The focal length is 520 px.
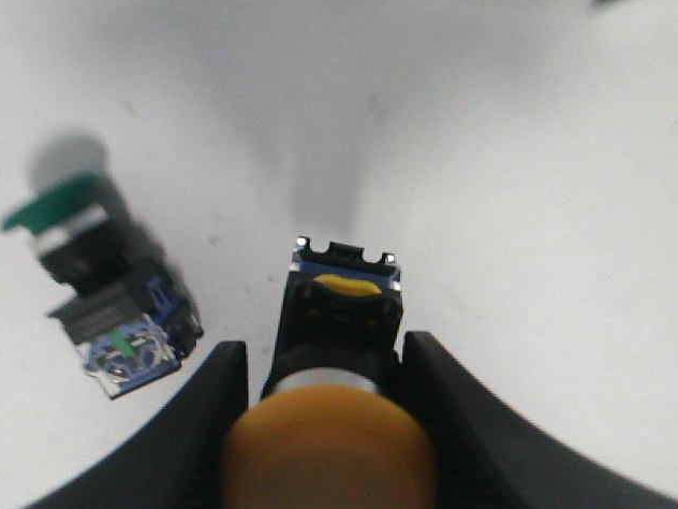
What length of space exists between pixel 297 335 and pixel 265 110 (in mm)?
110

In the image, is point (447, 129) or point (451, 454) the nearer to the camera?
point (451, 454)

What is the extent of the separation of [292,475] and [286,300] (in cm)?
4.3

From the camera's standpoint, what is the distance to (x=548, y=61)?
0.180m

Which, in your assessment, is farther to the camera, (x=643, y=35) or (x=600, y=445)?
(x=600, y=445)

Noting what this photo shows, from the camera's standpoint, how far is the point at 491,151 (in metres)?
0.192

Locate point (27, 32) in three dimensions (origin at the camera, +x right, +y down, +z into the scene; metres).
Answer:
(-0.120, -0.085, 0.201)

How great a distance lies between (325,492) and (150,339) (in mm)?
126

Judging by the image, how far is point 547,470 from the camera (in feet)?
0.226

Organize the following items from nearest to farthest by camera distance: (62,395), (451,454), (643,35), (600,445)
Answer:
(451,454)
(643,35)
(600,445)
(62,395)

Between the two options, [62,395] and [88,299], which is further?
[62,395]

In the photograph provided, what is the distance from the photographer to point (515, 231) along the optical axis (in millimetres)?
199

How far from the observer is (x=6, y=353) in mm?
245

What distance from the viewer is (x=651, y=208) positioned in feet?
0.625

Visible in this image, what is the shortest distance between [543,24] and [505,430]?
14.9 cm

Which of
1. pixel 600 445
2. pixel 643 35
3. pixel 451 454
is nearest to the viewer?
pixel 451 454

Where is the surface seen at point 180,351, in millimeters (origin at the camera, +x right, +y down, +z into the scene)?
(-59, 36, 200)

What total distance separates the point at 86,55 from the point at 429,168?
0.454 feet

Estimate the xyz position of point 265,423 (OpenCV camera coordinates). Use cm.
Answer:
(-1.2, 2.7, 8.7)

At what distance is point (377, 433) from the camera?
0.086 m

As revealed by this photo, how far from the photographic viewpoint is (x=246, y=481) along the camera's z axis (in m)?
0.086

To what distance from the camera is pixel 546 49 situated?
17.9cm

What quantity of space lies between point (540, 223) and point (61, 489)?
175mm
